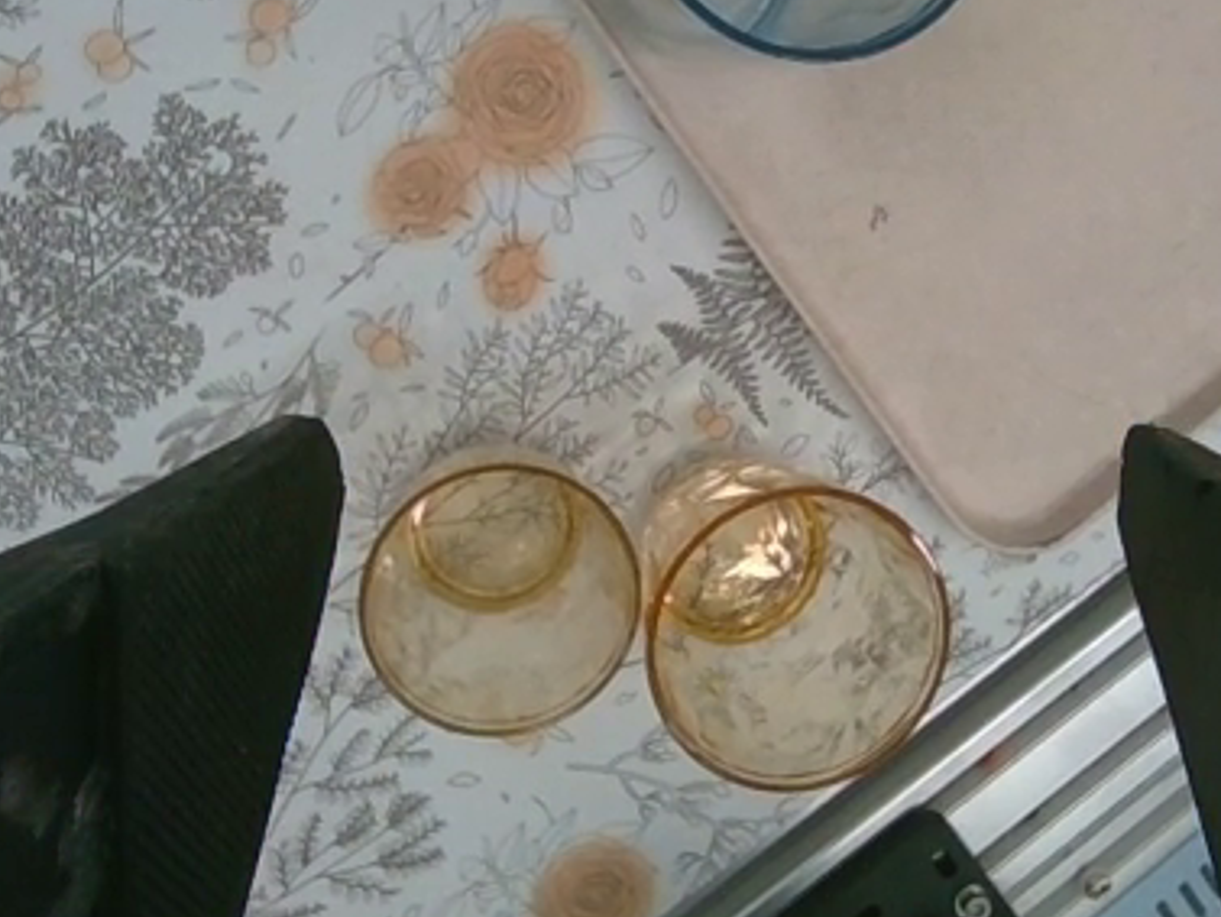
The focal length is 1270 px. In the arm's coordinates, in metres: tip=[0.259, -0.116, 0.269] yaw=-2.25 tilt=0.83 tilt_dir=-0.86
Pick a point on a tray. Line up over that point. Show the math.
Tray: pixel (1054, 221)
Where the gripper would land: (571, 296)
Gap right in the image ≈ 0.165 m
Gap up in the image ≈ 0.024 m
Image right, in the arm's axes = (cos(yaw), sin(yaw)) = (cos(-2.25), sin(-2.25)) = (-0.628, -0.778)
Image up, in the arm's axes = (-sin(yaw), cos(yaw)) = (0.778, -0.628)
Move = gap right × image right + gap up × image up = 0.165 × (-0.628, -0.778) + 0.024 × (0.778, -0.628) = (-0.085, -0.143) m
Target = tip + move = (0.259, -0.116) + (-0.085, -0.143) = (0.174, -0.259) m
Length of the move = √((-0.085)² + (-0.143)²) = 0.166 m
Lined up already (within 0.02 m)? 0.166 ≥ 0.02, so no
